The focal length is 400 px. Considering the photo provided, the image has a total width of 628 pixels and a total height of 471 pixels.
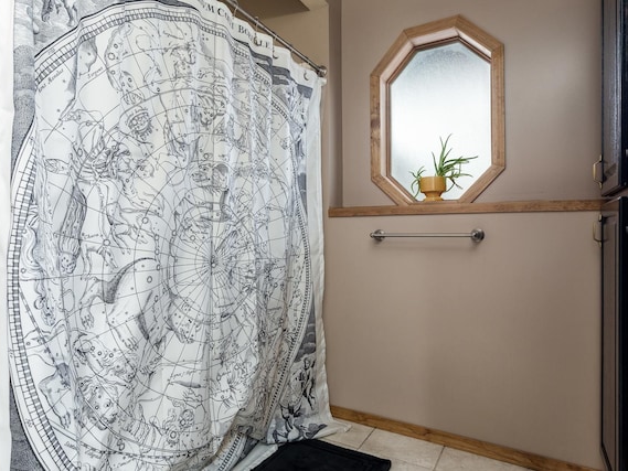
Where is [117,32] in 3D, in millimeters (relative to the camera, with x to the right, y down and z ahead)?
(-532, -550, 1092)

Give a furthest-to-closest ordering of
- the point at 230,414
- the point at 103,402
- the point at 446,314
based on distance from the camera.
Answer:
the point at 446,314 > the point at 230,414 > the point at 103,402

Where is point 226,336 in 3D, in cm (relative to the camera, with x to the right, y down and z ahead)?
(-31, 36, 144)

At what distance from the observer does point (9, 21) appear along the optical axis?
32.9 inches

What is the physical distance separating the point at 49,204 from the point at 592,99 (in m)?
1.99

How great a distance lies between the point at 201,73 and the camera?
4.34 ft

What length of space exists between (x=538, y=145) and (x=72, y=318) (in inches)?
73.7

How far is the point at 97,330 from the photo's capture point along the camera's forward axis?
1063 mm

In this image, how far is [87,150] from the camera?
41.1 inches

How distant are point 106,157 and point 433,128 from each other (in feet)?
5.16

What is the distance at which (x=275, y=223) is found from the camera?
5.59ft

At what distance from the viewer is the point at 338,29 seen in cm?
217

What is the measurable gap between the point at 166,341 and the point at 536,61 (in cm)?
189

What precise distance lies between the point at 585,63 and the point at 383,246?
1.15 m

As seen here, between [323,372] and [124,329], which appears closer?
[124,329]

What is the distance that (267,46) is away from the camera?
65.0 inches

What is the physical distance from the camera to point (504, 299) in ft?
5.42

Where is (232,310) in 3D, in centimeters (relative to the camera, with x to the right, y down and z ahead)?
(-30, 27, 147)

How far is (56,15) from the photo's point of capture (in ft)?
3.19

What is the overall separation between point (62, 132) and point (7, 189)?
248mm

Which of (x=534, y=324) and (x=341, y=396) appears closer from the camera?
(x=534, y=324)

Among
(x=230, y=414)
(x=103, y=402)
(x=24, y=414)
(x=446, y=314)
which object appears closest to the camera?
(x=24, y=414)

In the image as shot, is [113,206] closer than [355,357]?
Yes
